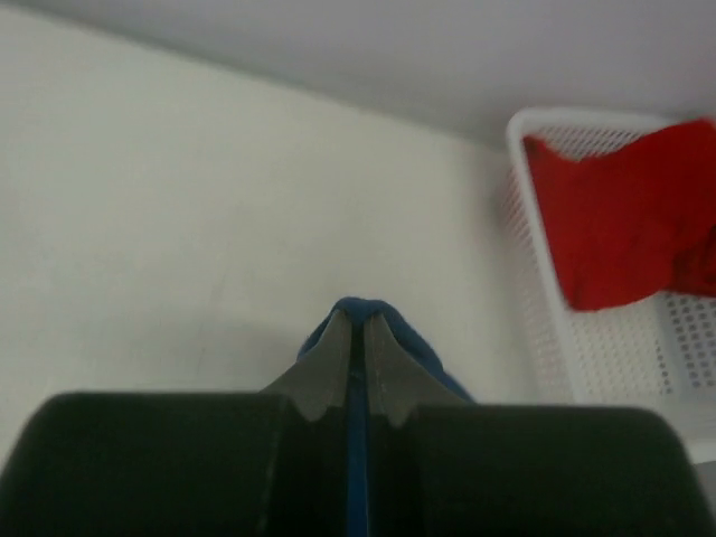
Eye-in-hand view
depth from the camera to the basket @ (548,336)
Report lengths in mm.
416 mm or so.

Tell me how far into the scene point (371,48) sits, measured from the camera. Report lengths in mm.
The camera is 475 mm from point (371,48).

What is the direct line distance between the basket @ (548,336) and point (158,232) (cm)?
My estimate is 39.3 cm.

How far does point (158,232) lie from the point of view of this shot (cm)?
The camera is 42.9 cm from point (158,232).

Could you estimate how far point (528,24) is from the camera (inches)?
16.6 in from the camera.

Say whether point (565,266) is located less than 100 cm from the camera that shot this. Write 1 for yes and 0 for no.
1

